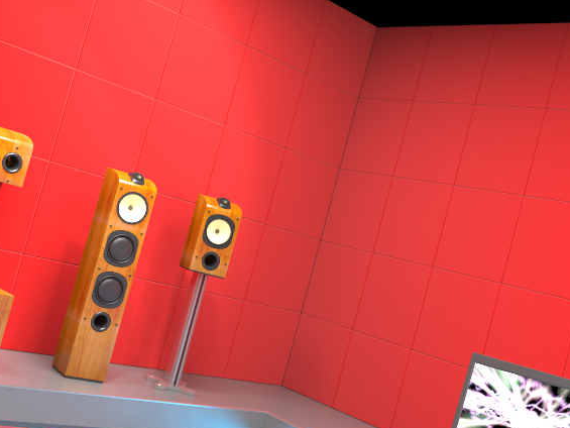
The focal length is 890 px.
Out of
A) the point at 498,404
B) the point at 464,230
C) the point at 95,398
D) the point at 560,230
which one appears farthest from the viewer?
the point at 464,230

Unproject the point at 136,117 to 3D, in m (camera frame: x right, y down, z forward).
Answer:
(-0.82, -0.53, 5.00)

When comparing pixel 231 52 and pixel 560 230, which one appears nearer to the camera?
pixel 560 230

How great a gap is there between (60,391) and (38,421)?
155mm

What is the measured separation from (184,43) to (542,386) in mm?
3404

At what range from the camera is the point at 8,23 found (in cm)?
448

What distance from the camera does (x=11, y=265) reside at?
15.3ft

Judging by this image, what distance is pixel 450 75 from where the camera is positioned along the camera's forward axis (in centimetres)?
547

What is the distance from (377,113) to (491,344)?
1806 mm

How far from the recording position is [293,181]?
5.77m

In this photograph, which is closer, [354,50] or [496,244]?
[496,244]

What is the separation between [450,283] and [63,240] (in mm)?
2167

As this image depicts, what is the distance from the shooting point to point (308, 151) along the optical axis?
582 cm

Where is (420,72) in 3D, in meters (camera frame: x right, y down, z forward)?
(0.86, -0.90, 5.67)

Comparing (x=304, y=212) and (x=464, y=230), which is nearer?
(x=464, y=230)

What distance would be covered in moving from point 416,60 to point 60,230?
2.48 meters

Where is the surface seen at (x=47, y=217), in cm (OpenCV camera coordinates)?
(-124, 2, 474)

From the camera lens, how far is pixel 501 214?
496 cm

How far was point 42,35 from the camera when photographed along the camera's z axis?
181 inches

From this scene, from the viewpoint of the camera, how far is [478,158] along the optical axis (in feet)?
16.9

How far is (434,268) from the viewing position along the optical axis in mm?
5226

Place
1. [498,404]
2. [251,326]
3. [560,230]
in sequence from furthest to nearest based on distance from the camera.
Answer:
[251,326] > [560,230] > [498,404]

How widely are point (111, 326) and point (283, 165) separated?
5.73 feet
